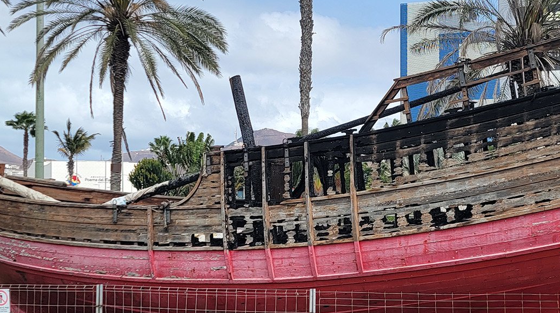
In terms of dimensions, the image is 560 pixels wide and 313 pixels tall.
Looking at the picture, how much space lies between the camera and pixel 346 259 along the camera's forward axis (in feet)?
30.1

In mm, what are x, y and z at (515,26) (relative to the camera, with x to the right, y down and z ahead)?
(6168, -3395, 18384)

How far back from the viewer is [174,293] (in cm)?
1052

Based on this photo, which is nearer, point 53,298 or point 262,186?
point 262,186

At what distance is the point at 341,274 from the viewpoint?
920 cm

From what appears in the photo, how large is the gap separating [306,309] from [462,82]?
3.58 m

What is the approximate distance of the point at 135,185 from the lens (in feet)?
157

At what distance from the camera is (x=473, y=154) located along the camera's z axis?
8484 mm

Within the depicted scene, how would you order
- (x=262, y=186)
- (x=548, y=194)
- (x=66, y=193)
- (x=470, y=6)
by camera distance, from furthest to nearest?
(x=470, y=6), (x=66, y=193), (x=262, y=186), (x=548, y=194)

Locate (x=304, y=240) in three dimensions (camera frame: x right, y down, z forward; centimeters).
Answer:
(33, 109, 953)

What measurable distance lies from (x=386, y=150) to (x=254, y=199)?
210cm

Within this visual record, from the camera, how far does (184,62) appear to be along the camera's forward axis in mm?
20609

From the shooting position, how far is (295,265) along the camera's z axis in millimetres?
9552

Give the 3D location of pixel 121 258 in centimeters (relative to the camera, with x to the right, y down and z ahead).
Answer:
(-225, 146, 1094)

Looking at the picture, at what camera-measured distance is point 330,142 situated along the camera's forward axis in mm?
9490

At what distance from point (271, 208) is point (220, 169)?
0.97 m

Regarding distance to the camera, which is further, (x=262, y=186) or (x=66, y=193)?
(x=66, y=193)

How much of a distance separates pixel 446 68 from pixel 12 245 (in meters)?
7.44

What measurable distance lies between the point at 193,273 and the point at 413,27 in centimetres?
1123

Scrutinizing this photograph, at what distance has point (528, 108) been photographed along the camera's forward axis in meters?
8.19

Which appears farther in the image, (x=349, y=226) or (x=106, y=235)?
(x=106, y=235)

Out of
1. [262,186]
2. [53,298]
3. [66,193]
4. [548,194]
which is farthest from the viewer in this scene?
[66,193]

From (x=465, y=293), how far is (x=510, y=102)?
92.3 inches
